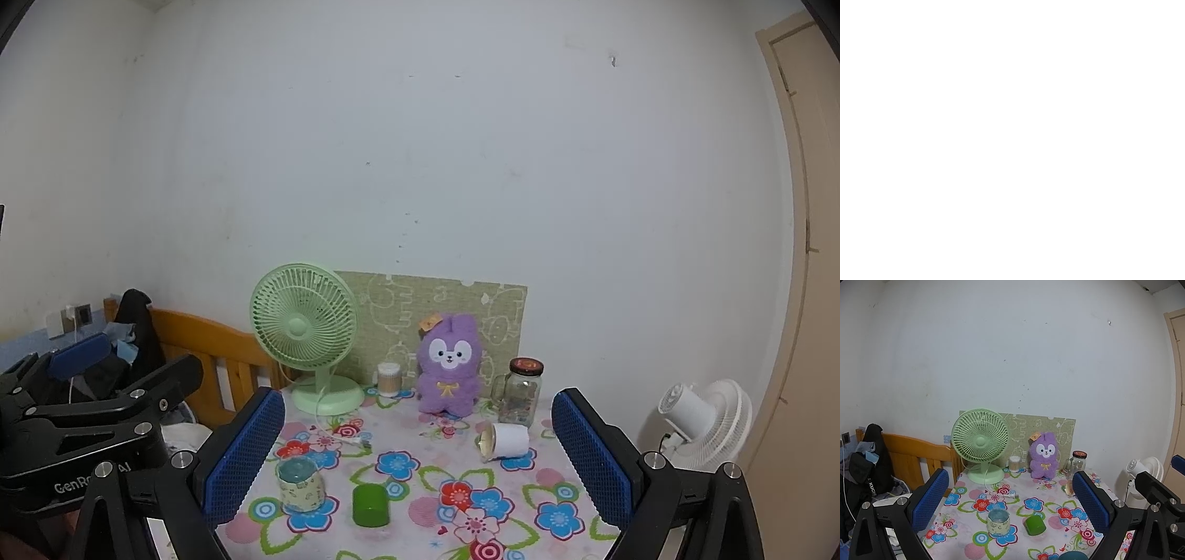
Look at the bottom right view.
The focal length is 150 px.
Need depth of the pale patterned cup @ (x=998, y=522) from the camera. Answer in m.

0.318 meters.

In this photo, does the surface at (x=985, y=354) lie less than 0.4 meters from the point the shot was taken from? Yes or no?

No.

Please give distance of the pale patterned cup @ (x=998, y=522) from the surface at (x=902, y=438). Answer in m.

0.717 meters.

